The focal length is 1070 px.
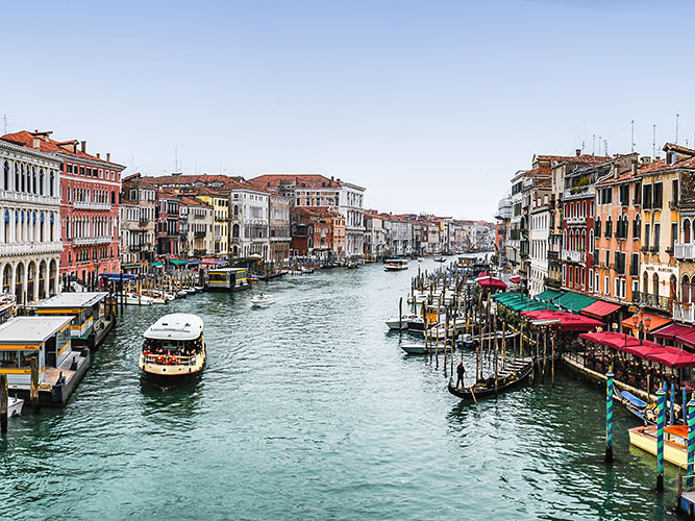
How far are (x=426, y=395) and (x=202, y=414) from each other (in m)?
8.28

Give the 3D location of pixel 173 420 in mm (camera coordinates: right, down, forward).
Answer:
(-4971, 4572, 30064)

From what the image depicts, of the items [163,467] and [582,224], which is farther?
[582,224]

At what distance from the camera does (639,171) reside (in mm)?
41505

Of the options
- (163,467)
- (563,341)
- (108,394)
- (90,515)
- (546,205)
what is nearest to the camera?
(90,515)

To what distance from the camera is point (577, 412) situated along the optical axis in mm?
32502

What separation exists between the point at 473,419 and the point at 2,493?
14.7 m

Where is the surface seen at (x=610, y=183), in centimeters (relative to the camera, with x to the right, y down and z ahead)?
(1048, -310, 4478)

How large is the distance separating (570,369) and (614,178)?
9.78 m

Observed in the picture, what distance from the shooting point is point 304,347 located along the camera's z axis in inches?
1867

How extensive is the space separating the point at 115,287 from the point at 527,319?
29.4 m

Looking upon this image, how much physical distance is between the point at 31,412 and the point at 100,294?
17.9 metres

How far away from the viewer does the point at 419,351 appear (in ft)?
152

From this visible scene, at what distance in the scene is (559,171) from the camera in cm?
5679

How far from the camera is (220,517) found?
21.4 meters

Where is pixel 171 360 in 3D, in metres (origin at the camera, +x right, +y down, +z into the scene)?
(-5.96, 3.37, 35.62)

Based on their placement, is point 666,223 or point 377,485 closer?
point 377,485

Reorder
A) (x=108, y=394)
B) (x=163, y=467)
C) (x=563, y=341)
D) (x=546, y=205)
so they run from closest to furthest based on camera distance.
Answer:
1. (x=163, y=467)
2. (x=108, y=394)
3. (x=563, y=341)
4. (x=546, y=205)

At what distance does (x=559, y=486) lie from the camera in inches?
962

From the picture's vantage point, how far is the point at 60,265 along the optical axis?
60488 millimetres

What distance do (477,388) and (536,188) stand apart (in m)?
32.5

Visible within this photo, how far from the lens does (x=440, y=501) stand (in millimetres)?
23350
